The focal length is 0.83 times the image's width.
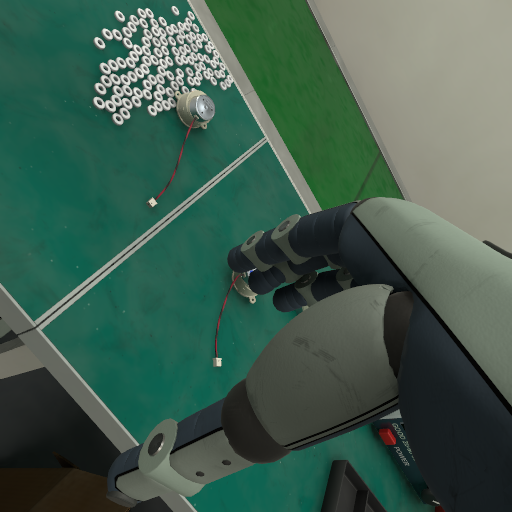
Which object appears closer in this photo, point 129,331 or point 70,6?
point 129,331

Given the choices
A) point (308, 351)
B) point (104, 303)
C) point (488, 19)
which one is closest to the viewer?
point (308, 351)

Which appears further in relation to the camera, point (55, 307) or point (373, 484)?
point (373, 484)

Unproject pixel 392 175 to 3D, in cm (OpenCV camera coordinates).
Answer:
(30.8, -18.1, 96.6)

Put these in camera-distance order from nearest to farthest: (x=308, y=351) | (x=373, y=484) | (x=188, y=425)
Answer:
(x=308, y=351) < (x=188, y=425) < (x=373, y=484)

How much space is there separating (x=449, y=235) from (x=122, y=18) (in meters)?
0.420

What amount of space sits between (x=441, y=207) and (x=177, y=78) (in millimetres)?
848

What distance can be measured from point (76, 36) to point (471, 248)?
0.382m

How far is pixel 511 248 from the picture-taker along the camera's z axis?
1070 mm

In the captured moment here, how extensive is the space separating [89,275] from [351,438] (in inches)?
14.55

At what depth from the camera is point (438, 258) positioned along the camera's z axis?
0.265ft

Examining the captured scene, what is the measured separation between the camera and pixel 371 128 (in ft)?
3.067

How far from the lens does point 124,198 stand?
34.8 cm

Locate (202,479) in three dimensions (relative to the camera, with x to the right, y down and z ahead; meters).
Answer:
(-0.013, 0.054, 0.103)

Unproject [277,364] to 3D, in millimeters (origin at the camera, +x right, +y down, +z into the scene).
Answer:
(4, 22, 86)

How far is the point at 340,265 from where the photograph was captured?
0.160 meters

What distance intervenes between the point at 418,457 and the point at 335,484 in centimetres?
42.5

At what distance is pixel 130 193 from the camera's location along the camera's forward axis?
0.354m

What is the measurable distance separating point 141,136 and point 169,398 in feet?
0.741

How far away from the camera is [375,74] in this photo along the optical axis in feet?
3.238

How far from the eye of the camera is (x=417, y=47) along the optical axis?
0.927 metres

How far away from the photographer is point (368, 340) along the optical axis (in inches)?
3.02

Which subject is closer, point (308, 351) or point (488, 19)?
point (308, 351)
